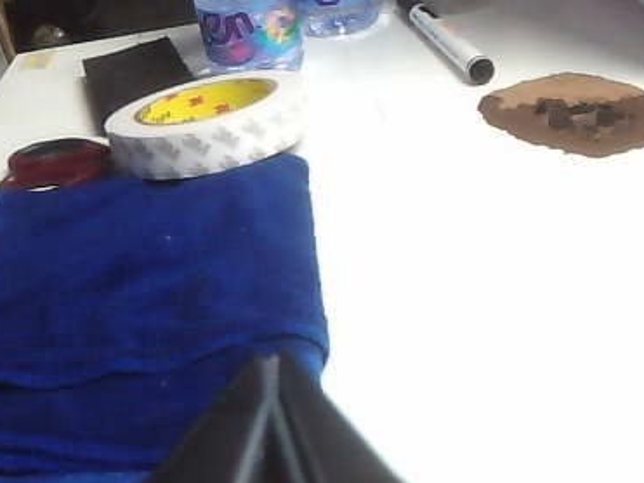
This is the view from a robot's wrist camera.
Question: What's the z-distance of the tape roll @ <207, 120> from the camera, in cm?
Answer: 41.3 centimetres or so.

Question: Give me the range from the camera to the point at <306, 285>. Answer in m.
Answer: I'd say 0.344 metres.

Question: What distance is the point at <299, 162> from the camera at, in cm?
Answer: Somewhere near 41.8 centimetres.

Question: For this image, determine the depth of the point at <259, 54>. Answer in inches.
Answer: Maybe 20.3 inches.

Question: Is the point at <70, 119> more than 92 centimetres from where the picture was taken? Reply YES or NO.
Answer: NO

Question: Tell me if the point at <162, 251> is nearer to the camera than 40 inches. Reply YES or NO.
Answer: YES

